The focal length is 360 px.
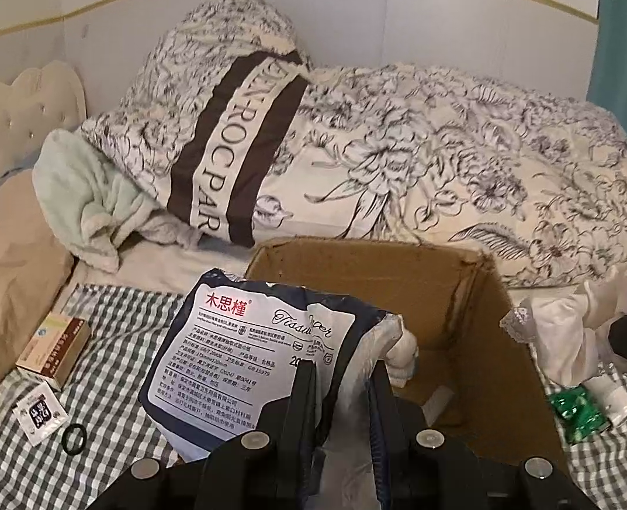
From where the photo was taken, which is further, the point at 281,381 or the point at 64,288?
the point at 64,288

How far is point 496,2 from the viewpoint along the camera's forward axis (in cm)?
81.7

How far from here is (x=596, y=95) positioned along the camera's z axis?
0.898 metres

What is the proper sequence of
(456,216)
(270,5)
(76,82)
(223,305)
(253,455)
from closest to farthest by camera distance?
(253,455) → (223,305) → (456,216) → (270,5) → (76,82)

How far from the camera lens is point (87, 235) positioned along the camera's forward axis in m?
0.493

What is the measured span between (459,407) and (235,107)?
46.7cm

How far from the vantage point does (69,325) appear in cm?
40.0

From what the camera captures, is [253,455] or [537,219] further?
[537,219]

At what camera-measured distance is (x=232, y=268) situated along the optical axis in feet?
1.815

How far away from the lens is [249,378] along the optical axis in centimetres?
13.0

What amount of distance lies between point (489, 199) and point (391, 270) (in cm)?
23.0

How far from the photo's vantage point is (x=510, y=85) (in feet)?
2.151

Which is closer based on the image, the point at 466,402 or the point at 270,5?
the point at 466,402

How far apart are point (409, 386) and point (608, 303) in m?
0.264

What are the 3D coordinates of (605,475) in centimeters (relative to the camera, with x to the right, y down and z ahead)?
(31.7, 23.6, 23.8)

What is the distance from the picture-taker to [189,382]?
135 millimetres

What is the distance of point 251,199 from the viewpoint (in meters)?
0.459

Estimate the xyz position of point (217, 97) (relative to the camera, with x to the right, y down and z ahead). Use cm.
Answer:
(-14.1, -22.7, 47.3)

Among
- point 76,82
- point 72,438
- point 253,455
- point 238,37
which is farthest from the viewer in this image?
point 76,82

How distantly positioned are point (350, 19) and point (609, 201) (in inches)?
35.54

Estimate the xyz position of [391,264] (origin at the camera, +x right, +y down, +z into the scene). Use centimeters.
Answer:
(7.5, 0.9, 34.1)

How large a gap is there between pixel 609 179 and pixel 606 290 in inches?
22.99

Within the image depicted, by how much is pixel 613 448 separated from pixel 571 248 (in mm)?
313
